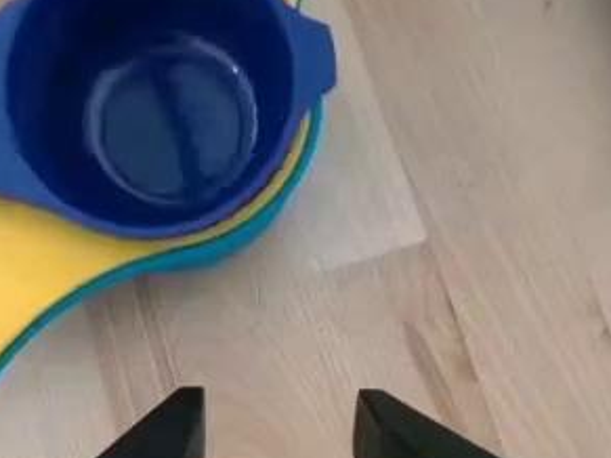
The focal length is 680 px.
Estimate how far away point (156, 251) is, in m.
0.18
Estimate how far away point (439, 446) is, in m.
0.08
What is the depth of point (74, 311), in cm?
23.2
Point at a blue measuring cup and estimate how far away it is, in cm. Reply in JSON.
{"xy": [112, 106], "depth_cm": 20.6}
